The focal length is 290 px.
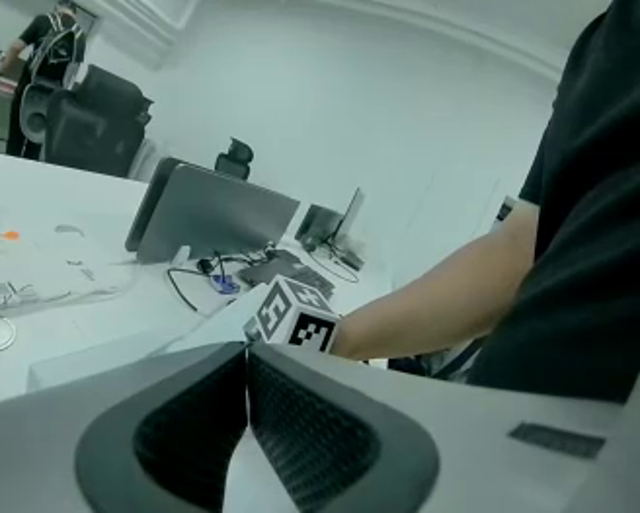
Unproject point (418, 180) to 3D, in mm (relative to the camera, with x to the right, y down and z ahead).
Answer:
(859, -625, 2504)

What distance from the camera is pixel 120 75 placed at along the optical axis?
264.0cm

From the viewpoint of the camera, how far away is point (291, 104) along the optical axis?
2.67 m

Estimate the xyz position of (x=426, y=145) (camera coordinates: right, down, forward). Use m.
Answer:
(0.948, -0.921, 2.454)

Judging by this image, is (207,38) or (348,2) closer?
(348,2)

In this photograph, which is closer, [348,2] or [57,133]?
[57,133]

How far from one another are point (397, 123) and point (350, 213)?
1125mm

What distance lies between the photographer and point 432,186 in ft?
8.15

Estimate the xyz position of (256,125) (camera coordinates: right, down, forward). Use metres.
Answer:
(-0.616, -1.339, 2.781)

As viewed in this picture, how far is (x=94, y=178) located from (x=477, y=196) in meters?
2.66

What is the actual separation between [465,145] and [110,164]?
2623 millimetres

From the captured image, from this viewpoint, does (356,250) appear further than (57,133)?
Yes

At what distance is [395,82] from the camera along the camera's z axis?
2.44 m

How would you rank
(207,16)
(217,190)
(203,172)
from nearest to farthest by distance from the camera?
(203,172)
(217,190)
(207,16)

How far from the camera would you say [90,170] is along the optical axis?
3.340 ft

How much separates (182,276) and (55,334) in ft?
1.19

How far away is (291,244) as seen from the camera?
1.60 meters

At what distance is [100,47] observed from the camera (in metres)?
2.22

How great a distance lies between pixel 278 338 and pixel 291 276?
71.4cm

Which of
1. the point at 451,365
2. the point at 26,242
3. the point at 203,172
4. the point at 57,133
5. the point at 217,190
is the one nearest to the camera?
the point at 26,242

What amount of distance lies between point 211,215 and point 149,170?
10.401ft

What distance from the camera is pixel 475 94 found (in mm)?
2301

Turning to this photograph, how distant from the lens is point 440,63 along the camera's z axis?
2.33 m
